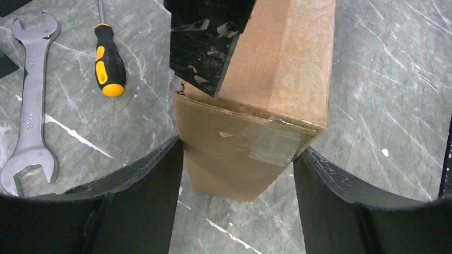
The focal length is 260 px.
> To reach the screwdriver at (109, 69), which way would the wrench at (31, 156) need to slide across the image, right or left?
right
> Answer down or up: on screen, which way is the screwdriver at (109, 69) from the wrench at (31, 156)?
up
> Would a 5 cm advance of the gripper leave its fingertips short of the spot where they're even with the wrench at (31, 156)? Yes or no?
no
